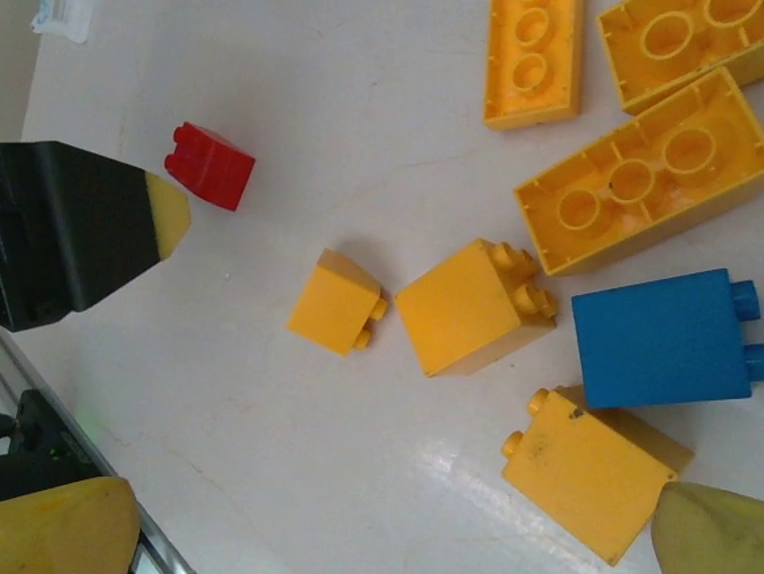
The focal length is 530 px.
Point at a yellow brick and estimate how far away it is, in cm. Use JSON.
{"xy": [475, 309], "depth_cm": 16.6}
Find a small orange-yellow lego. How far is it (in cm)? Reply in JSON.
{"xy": [339, 305], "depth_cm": 21.4}
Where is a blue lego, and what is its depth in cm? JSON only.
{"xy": [662, 342], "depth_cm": 13.3}
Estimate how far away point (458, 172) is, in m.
0.208
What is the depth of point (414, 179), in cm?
22.1
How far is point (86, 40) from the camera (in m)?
0.421
